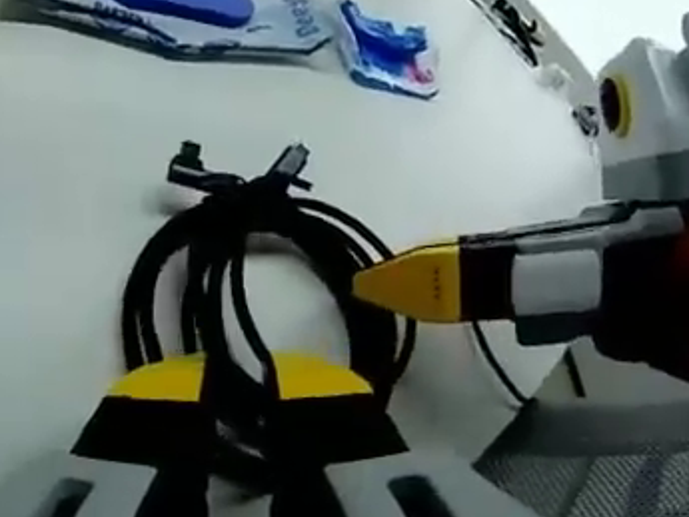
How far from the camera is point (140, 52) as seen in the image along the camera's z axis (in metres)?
0.171

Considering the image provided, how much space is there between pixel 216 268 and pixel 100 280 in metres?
0.041

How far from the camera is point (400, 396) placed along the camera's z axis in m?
0.187

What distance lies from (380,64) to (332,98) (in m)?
0.098

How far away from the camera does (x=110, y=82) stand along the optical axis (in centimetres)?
15.2

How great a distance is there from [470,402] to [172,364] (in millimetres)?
175

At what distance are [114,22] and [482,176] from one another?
0.326 meters

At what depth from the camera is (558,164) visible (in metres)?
0.673

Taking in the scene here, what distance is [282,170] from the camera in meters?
0.164

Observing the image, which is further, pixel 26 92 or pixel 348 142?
pixel 348 142

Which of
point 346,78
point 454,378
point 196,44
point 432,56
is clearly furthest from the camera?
point 432,56

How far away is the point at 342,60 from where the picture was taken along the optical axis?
0.987ft

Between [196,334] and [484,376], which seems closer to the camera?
[196,334]

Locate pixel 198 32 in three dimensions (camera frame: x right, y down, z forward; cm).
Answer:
(-7.6, -12.1, 19.4)

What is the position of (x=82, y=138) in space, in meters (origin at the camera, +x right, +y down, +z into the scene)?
(-0.099, -0.043, 0.133)

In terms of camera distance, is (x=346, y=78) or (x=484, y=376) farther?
(x=346, y=78)

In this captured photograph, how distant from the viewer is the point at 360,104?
28.5 centimetres

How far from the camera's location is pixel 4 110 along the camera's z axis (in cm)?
11.2

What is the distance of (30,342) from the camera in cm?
9.7

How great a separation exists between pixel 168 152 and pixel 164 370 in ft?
0.334

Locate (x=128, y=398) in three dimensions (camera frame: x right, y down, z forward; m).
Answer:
(-0.043, 0.032, 0.078)

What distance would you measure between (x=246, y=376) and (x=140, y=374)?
49mm

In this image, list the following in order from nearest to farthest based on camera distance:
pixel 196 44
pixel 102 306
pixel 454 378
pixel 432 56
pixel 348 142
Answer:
1. pixel 102 306
2. pixel 196 44
3. pixel 454 378
4. pixel 348 142
5. pixel 432 56
